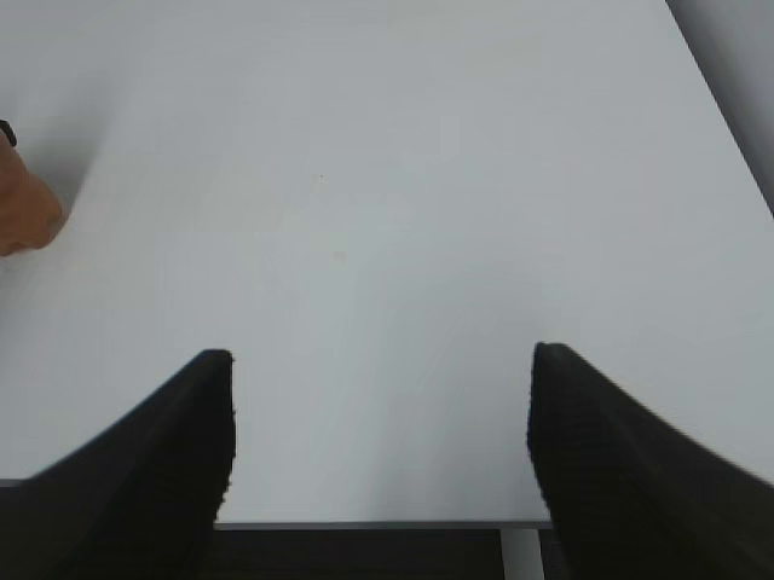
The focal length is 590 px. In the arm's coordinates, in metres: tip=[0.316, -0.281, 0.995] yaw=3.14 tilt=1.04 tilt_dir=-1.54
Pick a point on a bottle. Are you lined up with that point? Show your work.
Bottle: pixel (23, 216)
Going straight down, the gripper lands at: (403, 575)
Error right in the image: about -0.244 m
Error up in the image: about 0.214 m
Image right, in the arm's axes = (cos(yaw), sin(yaw)) = (cos(3.14), sin(3.14)) = (-1.000, 0.002)
Image up, in the arm's axes = (-sin(yaw), cos(yaw)) = (-0.002, -1.000)
Move = error right * image right + error up * image up = -0.244 * (-1.000, 0.002) + 0.214 * (-0.002, -1.000) = (0.244, -0.214) m
Goal = tip + move = (0.316, -0.281) + (0.244, -0.214) = (0.560, -0.495) m
Length of the move = sqrt(0.244^2 + (-0.214)^2) = 0.325 m
Lined up (within 0.02 m)? 0.325 >= 0.02, so no
